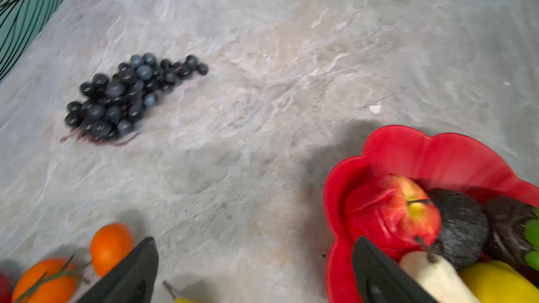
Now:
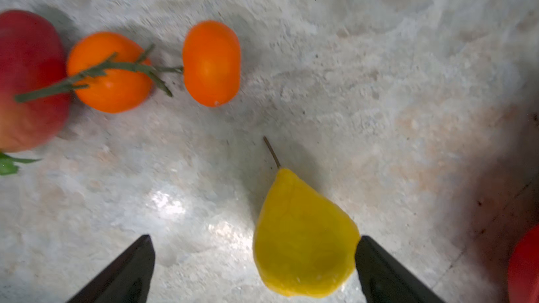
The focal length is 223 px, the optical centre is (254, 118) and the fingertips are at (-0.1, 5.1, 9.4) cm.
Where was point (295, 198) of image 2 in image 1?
out of view
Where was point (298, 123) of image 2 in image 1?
[185, 259]
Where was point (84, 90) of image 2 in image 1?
out of view
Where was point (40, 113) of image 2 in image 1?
out of view
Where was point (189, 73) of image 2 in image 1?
[95, 263]
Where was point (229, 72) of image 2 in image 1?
[119, 250]
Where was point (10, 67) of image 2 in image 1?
out of view
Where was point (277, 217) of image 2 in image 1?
out of view
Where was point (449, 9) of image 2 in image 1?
[252, 153]
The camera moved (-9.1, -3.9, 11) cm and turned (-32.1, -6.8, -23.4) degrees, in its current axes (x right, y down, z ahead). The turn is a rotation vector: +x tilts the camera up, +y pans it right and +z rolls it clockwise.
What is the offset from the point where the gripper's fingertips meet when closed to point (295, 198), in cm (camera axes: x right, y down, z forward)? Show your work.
In image 1: out of view, so can't triangulate
Estimated depth ≈ 12.1 cm
Right of the camera ≈ 2.3 cm
Down from the camera ≈ 4.1 cm
From the fingertips = (right, down, depth) - fingertips = (2.3, 4.1, 12.1) - (-0.1, 5.1, 9.4) = (2.4, -1.0, 2.7) cm
Would closing now pinch that exact spot? no
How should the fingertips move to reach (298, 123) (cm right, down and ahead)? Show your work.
In image 1: (185, 259)
Lens distortion: small
With the camera's turn undone = (185, 259) rotated by (32.1, 6.8, 23.4) degrees = (201, 93)
Disparity in x = 201 - 298 = -97 px
Pixels from centre = 201 - 254 = -53 px
Depth = (focal length * move right - pixels from centre * move ahead) / disparity = (223 * (-9.1) - (-53) * 11) / (-97) = (-2029.3 - (-583)) / (-97) = -1446.3 / (-97) = 14.9 cm
Right of the camera = (x - centre x) * depth / focal length = (298 - 254) * 14.9 / 223 = 2.9 cm
Down from the camera = (y - centre y) * depth / focal length = (123 - 118) * 14.9 / 223 = 0.3 cm
From the fingertips = (right, down, depth) - fingertips = (2.9, 0.3, 14.9) - (-0.1, 5.1, 9.4) = (3.0, -4.8, 5.5) cm
Would closing now pinch that exact spot? no
